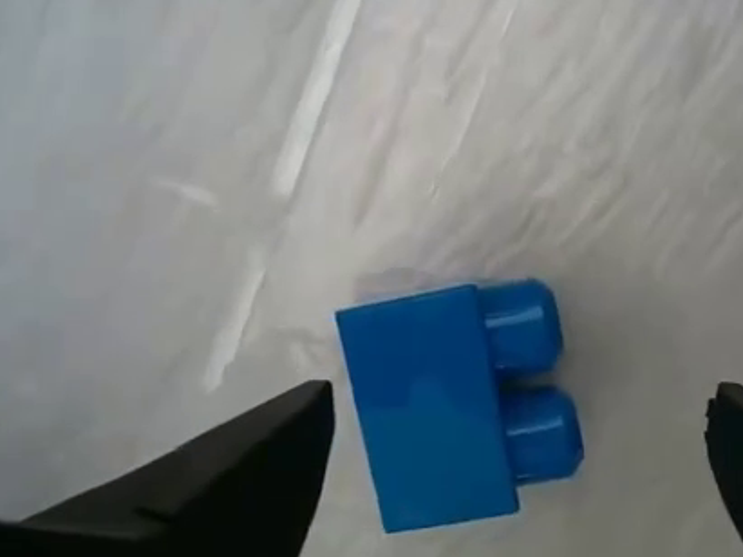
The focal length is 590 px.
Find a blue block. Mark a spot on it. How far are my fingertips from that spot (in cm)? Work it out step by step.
Where the fingertips would meet: at (500, 412), depth ≈ 11.0 cm
Blue block: at (470, 433), depth ≈ 15.6 cm
Ahead = object depth - fingertip depth = 15.6 - 11.0 = 4.6 cm
Right of the fingertips ≈ -0.4 cm
Down from the fingertips ≈ 1.4 cm
Total distance = √(ahead² + right² + down²) = √(4.6² + (-0.4)² + 1.4²) = 4.8 cm
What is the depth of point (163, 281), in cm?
18.5
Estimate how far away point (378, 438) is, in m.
0.157
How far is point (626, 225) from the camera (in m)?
0.180
